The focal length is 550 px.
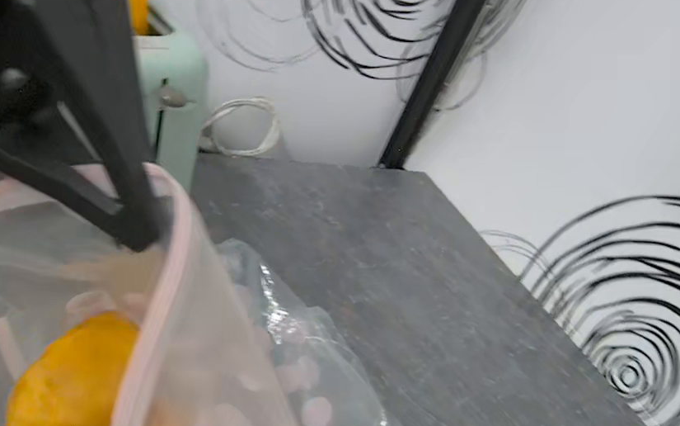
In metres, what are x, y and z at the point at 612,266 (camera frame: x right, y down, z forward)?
(0.290, 0.061, 0.677)

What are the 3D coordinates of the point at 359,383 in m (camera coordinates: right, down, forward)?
(0.013, 0.125, 0.430)

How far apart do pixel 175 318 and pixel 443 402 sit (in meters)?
0.411

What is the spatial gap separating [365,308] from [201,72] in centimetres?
26.8

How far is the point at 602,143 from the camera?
2.311ft

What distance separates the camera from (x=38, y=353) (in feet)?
0.785

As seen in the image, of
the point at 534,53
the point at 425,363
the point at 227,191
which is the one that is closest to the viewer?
the point at 425,363

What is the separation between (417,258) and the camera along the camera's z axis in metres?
0.693

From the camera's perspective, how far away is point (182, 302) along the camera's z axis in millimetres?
155

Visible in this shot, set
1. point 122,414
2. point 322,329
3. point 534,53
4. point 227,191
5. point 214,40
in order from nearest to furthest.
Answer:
1. point 122,414
2. point 322,329
3. point 227,191
4. point 214,40
5. point 534,53

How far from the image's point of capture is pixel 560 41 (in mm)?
760

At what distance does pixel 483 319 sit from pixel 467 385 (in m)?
0.114

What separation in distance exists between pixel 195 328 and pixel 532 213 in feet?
2.169

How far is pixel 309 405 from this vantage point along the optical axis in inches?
16.61

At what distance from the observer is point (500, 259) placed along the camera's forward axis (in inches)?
30.30

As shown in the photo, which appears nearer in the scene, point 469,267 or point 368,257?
point 368,257

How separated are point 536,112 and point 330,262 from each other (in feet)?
1.122

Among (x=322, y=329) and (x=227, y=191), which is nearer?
(x=322, y=329)

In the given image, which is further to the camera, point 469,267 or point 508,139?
point 508,139

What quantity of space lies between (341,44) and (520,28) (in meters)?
0.229

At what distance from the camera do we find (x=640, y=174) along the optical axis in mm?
669

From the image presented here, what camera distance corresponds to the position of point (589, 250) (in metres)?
0.699

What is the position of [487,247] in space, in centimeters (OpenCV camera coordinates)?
(18.7, 4.8, 78.4)
